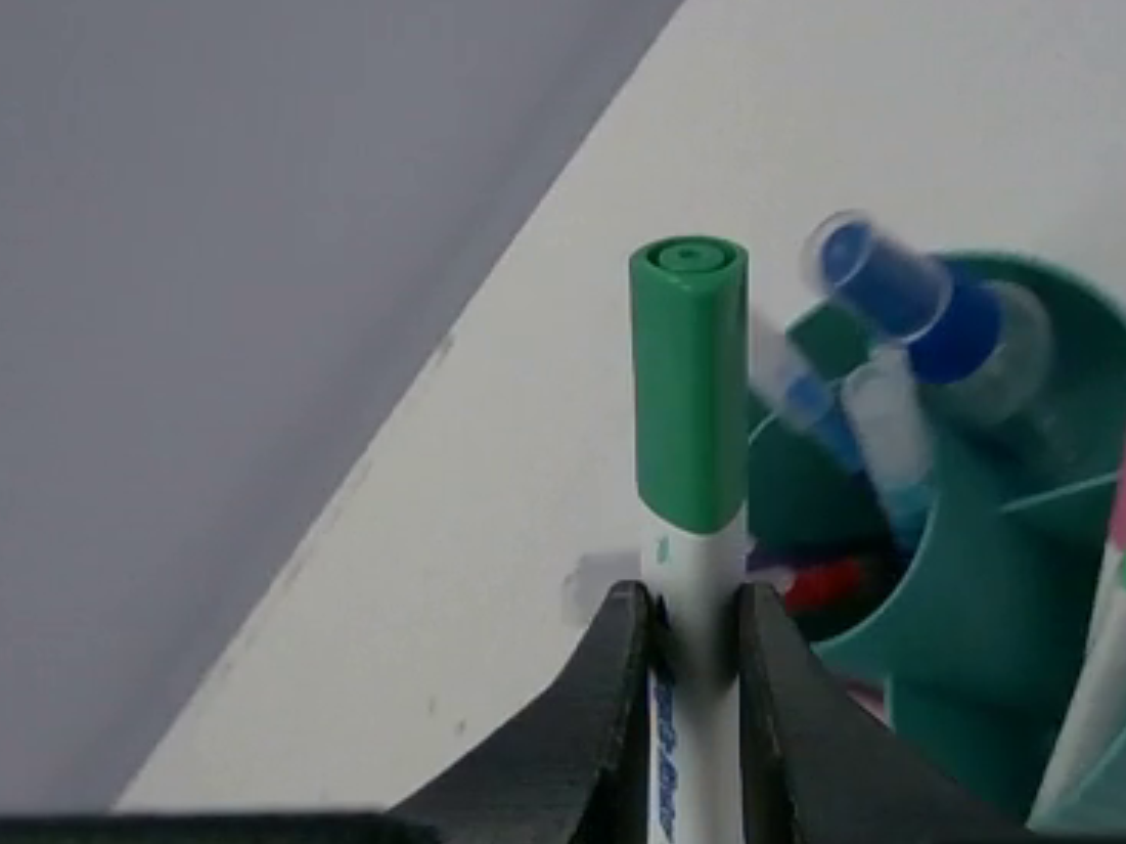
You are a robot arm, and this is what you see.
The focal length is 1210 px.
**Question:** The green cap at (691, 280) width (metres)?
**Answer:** 0.011m

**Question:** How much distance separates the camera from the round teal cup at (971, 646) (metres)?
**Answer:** 0.255m

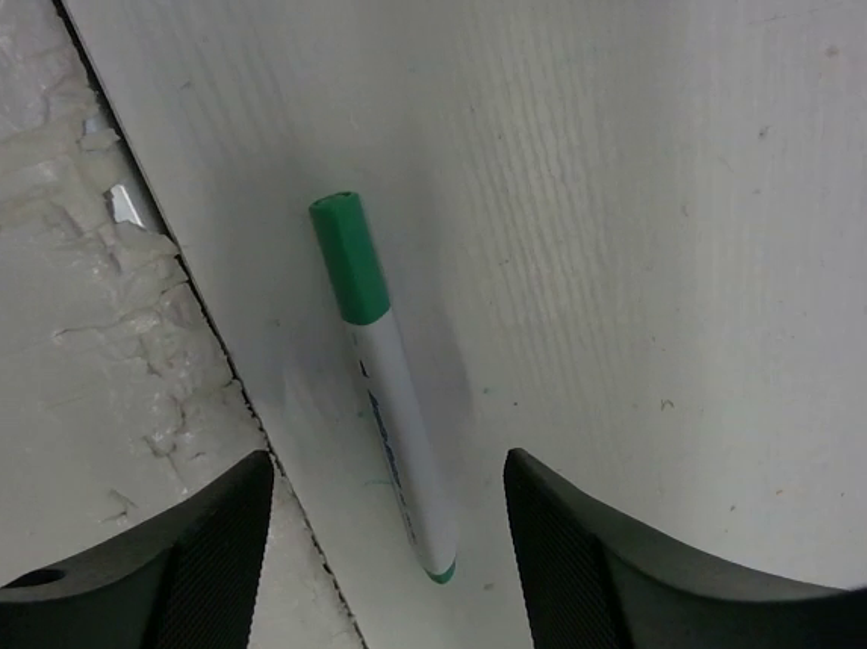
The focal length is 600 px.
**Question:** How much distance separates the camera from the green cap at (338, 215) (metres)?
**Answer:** 0.136m

